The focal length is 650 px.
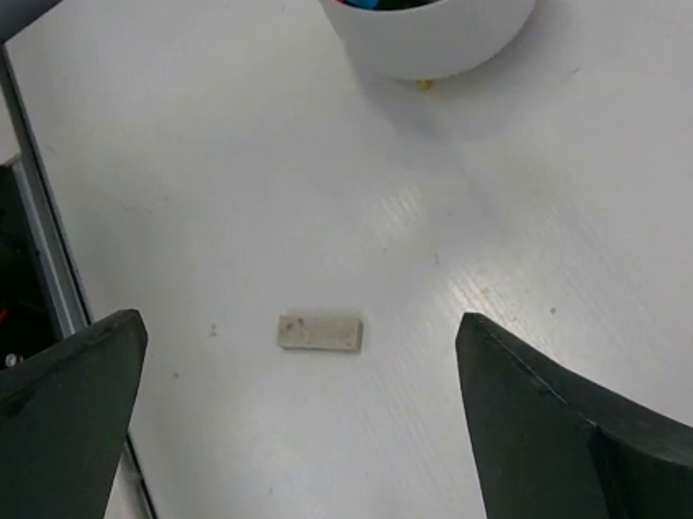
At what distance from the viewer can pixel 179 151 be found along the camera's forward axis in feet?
1.656

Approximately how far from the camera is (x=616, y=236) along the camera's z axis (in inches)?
15.13

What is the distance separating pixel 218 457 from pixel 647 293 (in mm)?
279

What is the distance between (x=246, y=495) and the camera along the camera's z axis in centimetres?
40.2

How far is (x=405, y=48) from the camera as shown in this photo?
0.400 m

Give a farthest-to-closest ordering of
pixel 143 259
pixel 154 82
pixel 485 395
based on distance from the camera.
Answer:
pixel 154 82 > pixel 143 259 > pixel 485 395

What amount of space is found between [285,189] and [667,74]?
0.856 ft

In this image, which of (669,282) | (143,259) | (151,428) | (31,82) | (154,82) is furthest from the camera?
(31,82)

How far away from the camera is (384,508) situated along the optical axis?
37.5 centimetres

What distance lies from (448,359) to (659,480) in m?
0.333

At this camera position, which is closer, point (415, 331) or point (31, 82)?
point (415, 331)

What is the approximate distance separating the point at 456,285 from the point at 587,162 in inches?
4.41

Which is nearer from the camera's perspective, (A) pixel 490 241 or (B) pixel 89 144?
(A) pixel 490 241

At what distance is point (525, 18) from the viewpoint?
0.419 m

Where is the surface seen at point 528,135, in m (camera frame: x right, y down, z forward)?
(0.118, -0.081, 0.421)

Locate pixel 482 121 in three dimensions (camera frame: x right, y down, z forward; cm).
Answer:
(9.1, -9.3, 43.4)

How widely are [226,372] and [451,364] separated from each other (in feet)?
0.492

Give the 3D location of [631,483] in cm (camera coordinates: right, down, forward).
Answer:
(2.9, 2.3, 6.7)

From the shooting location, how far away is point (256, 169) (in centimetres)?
47.7

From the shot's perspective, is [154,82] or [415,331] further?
[154,82]

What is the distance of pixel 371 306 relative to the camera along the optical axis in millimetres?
416

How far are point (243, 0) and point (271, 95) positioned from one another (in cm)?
10.5

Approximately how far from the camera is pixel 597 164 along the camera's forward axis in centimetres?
40.2
